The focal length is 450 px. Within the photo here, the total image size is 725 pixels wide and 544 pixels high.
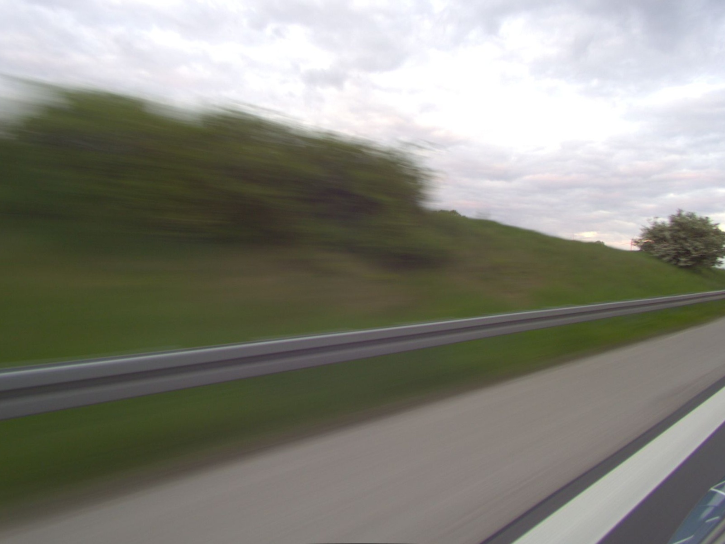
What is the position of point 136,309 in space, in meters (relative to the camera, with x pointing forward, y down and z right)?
(6.85, 0.55, -3.44)

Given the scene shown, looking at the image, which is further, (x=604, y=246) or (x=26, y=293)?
(x=604, y=246)

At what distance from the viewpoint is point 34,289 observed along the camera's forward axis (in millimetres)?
6648

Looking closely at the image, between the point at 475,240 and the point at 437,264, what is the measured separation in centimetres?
527

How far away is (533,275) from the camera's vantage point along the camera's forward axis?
16.7 m

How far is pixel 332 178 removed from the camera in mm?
13819

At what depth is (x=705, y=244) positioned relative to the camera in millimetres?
32386

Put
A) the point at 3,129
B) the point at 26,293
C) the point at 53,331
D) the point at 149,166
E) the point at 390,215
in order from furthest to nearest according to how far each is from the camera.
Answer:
the point at 390,215 → the point at 149,166 → the point at 3,129 → the point at 26,293 → the point at 53,331

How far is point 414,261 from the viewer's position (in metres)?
13.4

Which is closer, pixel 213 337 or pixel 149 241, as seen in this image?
pixel 213 337

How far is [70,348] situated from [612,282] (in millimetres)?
20015

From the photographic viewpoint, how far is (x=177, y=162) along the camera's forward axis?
33.5 ft

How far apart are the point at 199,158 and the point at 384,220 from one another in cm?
580

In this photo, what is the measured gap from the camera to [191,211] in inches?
393

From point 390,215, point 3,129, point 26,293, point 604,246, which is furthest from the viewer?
point 604,246

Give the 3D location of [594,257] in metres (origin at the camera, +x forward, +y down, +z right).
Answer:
(23.70, -0.72, 12.25)

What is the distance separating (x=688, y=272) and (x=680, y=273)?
3587 mm

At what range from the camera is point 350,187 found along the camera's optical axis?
1302 centimetres

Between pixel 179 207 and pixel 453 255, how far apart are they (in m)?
8.90

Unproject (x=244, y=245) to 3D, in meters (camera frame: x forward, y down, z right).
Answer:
(10.14, -0.58, -2.66)

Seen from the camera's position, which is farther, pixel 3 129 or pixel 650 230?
pixel 650 230

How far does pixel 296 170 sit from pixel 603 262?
59.2 ft

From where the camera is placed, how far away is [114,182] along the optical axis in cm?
894
